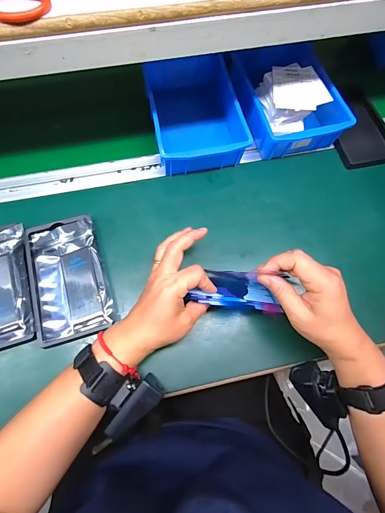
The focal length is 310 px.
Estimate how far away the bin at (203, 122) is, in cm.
49.1
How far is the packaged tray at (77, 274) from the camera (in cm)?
40.7
